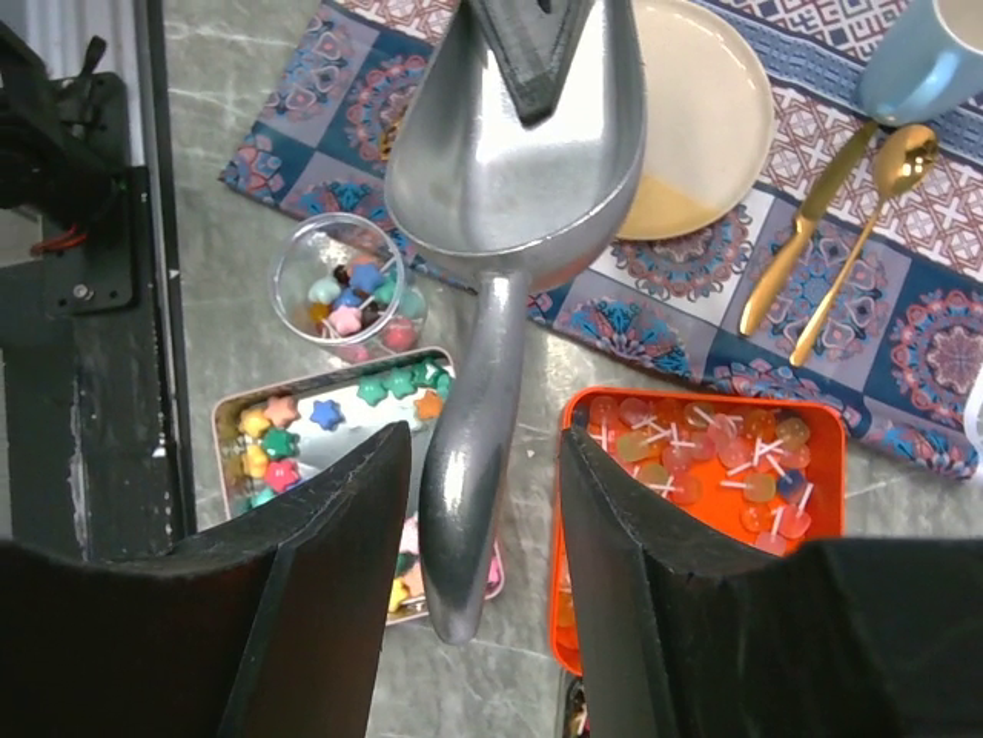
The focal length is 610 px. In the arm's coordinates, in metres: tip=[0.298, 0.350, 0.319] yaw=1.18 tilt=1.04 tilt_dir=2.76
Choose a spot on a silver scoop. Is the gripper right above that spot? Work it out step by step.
Silver scoop: pixel (510, 206)
Spot straight below the gripper: (482, 441)
Error right in the picture ≈ 0.007 m
Error up in the picture ≈ 0.082 m
Picture right, in the arm's axes = (cos(yaw), sin(yaw)) = (cos(1.18), sin(1.18)) = (0.381, 0.925)
Picture up, in the arm's axes = (-sin(yaw), cos(yaw)) = (-0.925, 0.381)
Move = error right · picture right + error up · picture up = 0.007 · (0.381, 0.925) + 0.082 · (-0.925, 0.381) = (-0.073, 0.038) m
Goal = tip + move = (0.298, 0.350) + (-0.073, 0.038) = (0.225, 0.388) m
Distance to move = √((-0.073)² + 0.038²) = 0.082 m
Lined up (within 0.02 m)? 0.082 ≥ 0.02, so no
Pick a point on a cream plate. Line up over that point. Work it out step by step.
Cream plate: pixel (711, 114)
Spot straight below the gripper: (482, 441)
Error right in the picture ≈ 0.164 m
Error up in the picture ≈ 0.268 m
Picture right, in the arm's axes = (cos(yaw), sin(yaw)) = (cos(1.18), sin(1.18)) = (0.381, 0.925)
Picture up, in the arm's axes = (-sin(yaw), cos(yaw)) = (-0.925, 0.381)
Move = error right · picture right + error up · picture up = 0.164 · (0.381, 0.925) + 0.268 · (-0.925, 0.381) = (-0.185, 0.254) m
Goal = tip + move = (0.298, 0.350) + (-0.185, 0.254) = (0.113, 0.604) m
Distance to move = √((-0.185)² + 0.254²) = 0.314 m
Lined up before the move (within 0.02 m)? 0.314 ≥ 0.02, so no
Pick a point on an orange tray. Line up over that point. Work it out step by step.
Orange tray: pixel (718, 511)
Spot straight below the gripper: (482, 441)
Error right in the picture ≈ 0.155 m
Error up in the picture ≈ -0.038 m
Picture right, in the arm's axes = (cos(yaw), sin(yaw)) = (cos(1.18), sin(1.18)) = (0.381, 0.925)
Picture up, in the arm's axes = (-sin(yaw), cos(yaw)) = (-0.925, 0.381)
Move = error right · picture right + error up · picture up = 0.155 · (0.381, 0.925) + (-0.038) · (-0.925, 0.381) = (0.094, 0.129) m
Goal = tip + move = (0.298, 0.350) + (0.094, 0.129) = (0.392, 0.479) m
Distance to move = √(0.094² + 0.129²) = 0.160 m
Lined up before the move (within 0.02 m)? 0.160 ≥ 0.02, so no
